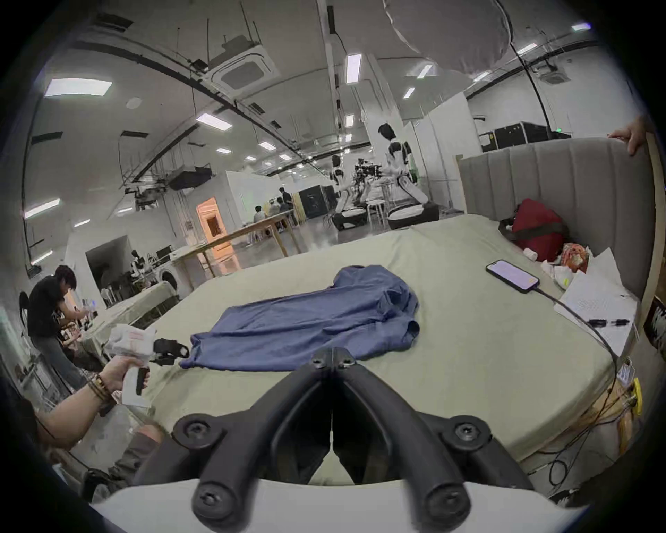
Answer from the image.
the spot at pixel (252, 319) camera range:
1.9ft.
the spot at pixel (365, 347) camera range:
1.1ft.
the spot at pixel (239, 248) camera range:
22.9ft.
